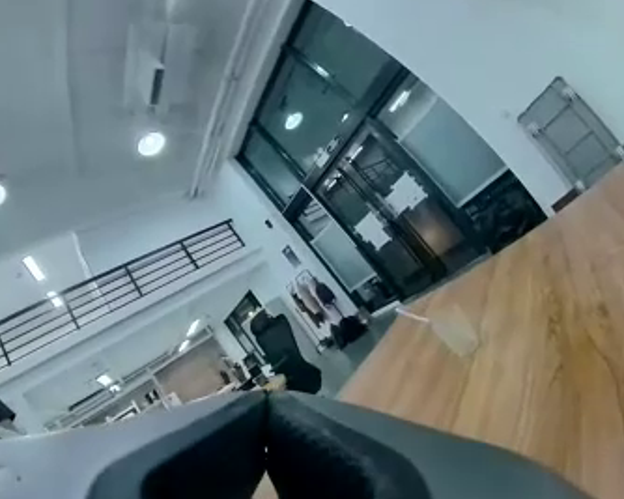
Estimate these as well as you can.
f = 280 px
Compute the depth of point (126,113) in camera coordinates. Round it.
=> 385 cm
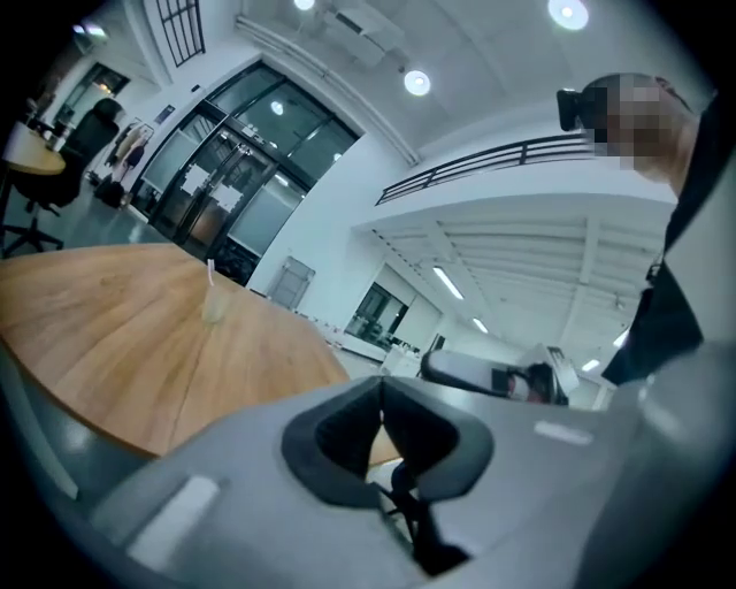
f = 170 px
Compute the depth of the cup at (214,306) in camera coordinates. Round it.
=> 36 cm
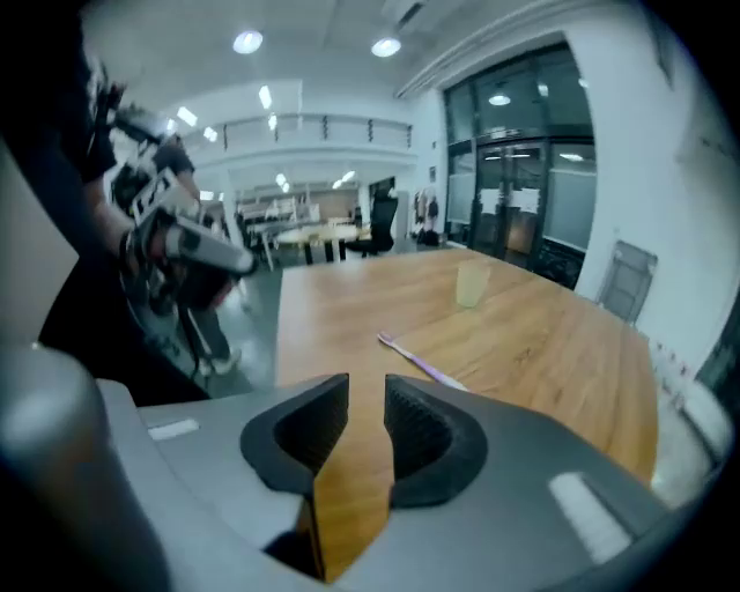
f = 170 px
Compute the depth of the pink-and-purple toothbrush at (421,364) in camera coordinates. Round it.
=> 22 cm
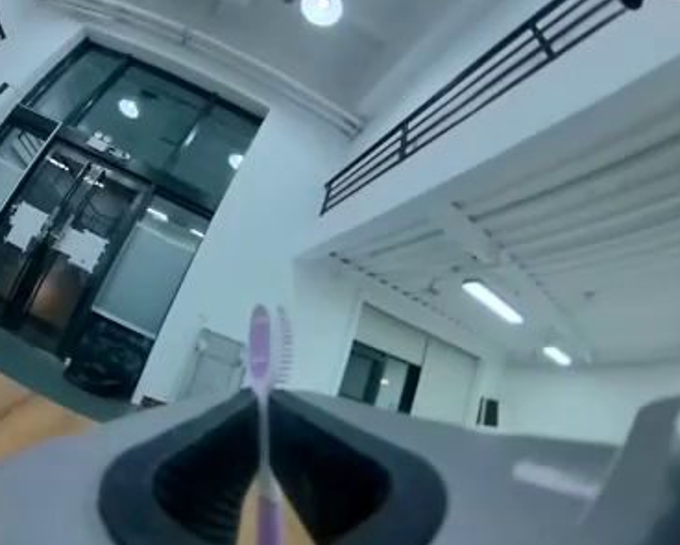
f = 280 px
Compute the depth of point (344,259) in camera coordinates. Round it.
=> 364 cm
